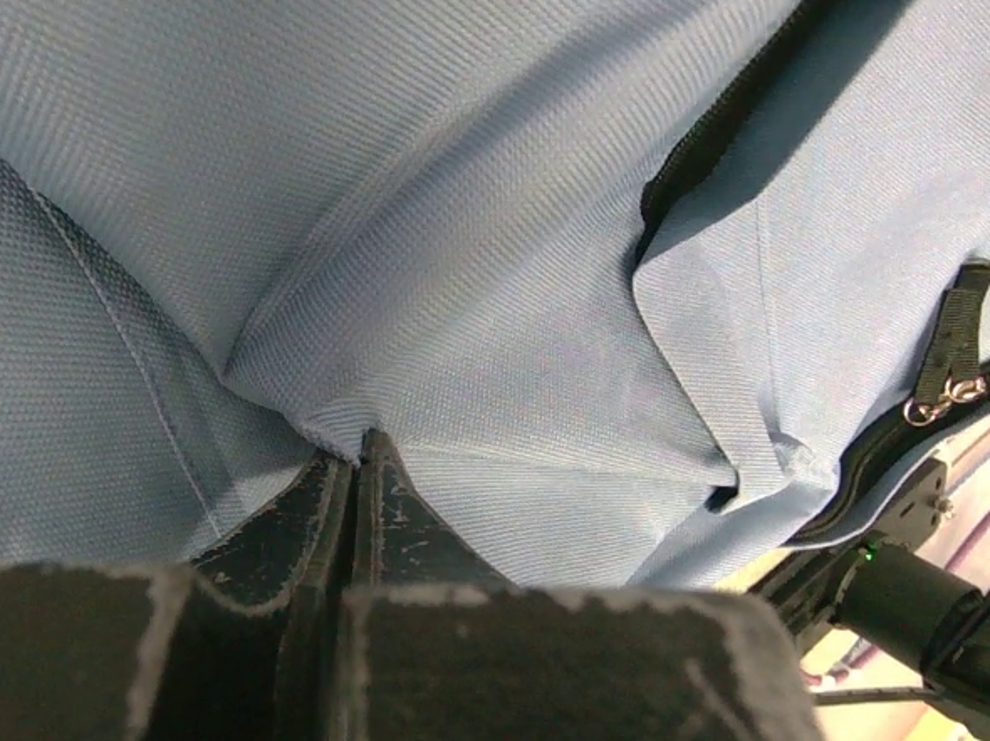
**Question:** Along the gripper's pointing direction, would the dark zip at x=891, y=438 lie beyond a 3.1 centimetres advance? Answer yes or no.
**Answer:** Yes

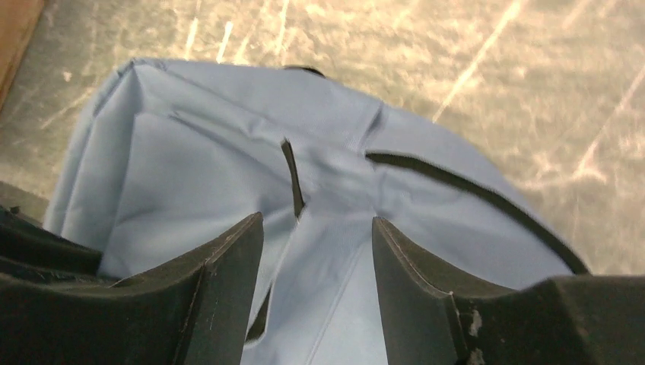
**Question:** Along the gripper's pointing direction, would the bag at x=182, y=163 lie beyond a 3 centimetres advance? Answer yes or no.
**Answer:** Yes

